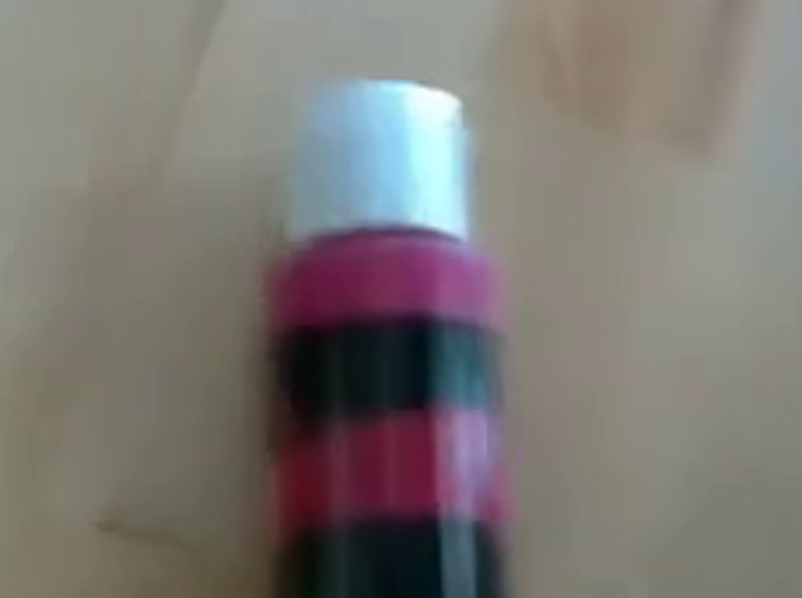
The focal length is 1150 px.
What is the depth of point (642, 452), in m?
0.186
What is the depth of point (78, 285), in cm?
18.4
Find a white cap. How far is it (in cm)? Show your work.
Location: (376, 169)
Edge pixels: (292, 162), (467, 162)
Size in pixels = 467 - 292 = 175 px
Actual size ≈ 2.6 cm
Distance = focal length * actual size / size in pixels = 1150 * 2.6 / 175 = 17.1 cm
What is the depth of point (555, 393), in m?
0.186
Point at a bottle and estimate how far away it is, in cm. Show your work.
Location: (390, 498)
Edge pixels: (275, 446), (499, 439)
Size in pixels = sqrt((499 - 275)^2 + (446 - 439)^2) = 224 px
Actual size ≈ 3.1 cm
Distance = focal length * actual size / size in pixels = 1150 * 3.1 / 224 = 15.9 cm
